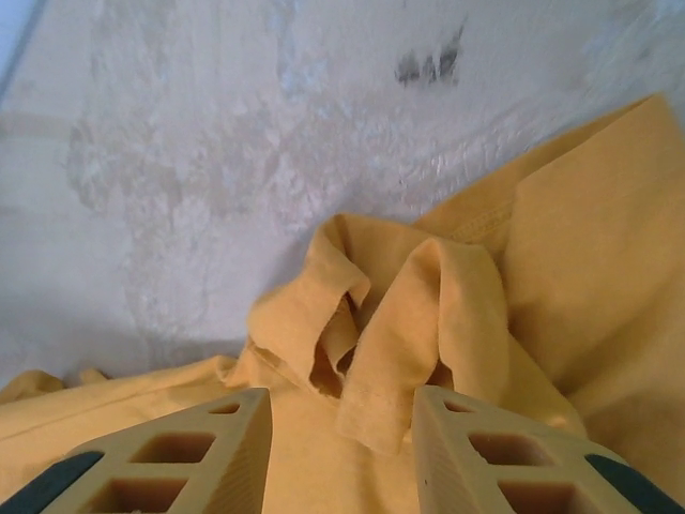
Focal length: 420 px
1. I'm trying to tell which is farther from the camera, the surface at (73,419) or the surface at (563,33).
surface at (73,419)
2. Report the point-to-point distance between the surface at (73,419) and the surface at (563,33). I need it in centimetres. Leave out the unit.
38
3. Who's closer to the camera, the surface at (321,166) or the surface at (88,202)?
surface at (321,166)
4. Judging by depth only, is the surface at (552,460) nearer to the viewer than the surface at (627,399)?
Yes.
5. How far do you reckon the surface at (552,460) is from the surface at (627,399) (centimetres)? Leave out the unit.
11
6. Depth to the surface at (614,349), please. I need it in centimetres. Leave out the unit.
14
